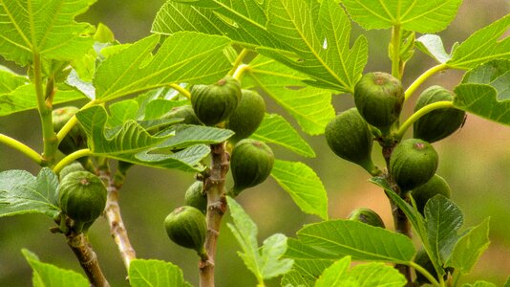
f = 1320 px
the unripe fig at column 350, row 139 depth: 100.1cm
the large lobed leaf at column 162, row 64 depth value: 96.3cm
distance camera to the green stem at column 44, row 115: 97.5cm
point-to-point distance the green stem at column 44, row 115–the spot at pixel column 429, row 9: 29.2cm
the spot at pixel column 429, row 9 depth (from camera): 94.8cm
